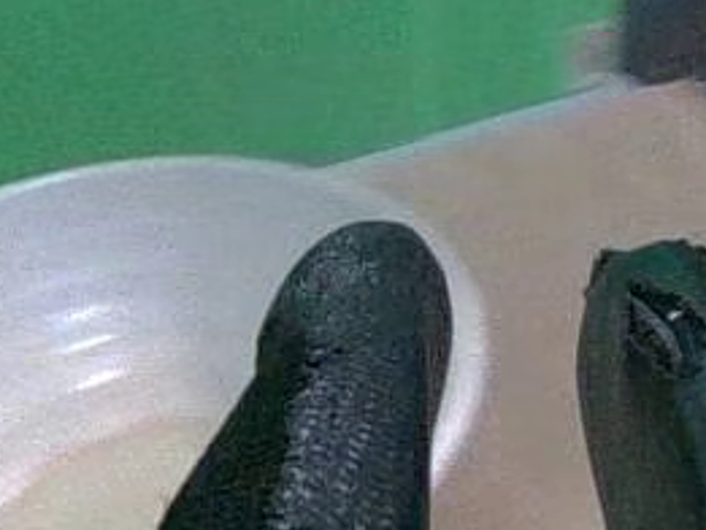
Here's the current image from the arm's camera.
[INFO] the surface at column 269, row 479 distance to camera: 0.067 m
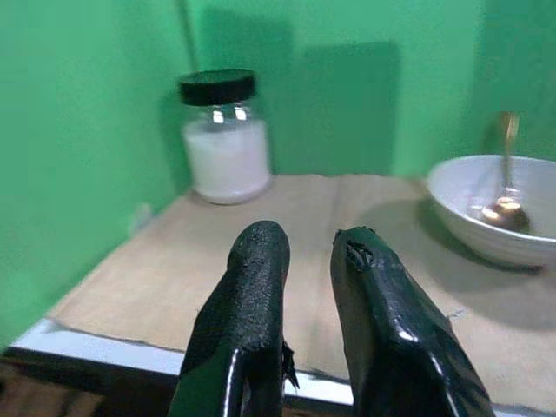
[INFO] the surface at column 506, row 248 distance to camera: 0.284 m
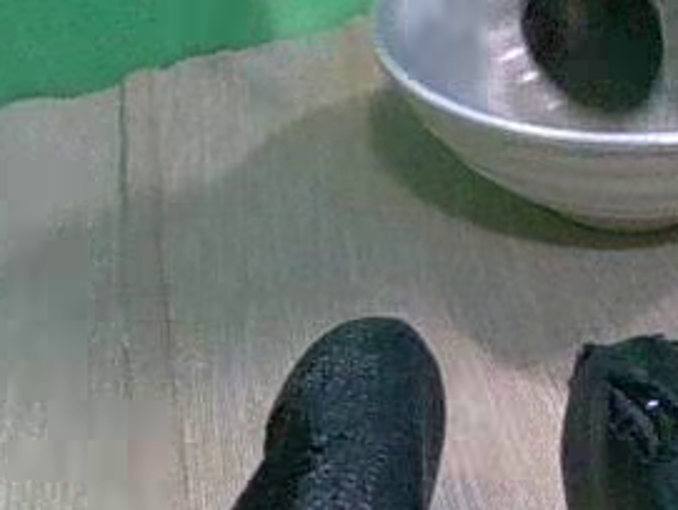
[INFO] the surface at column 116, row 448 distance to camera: 0.282 m
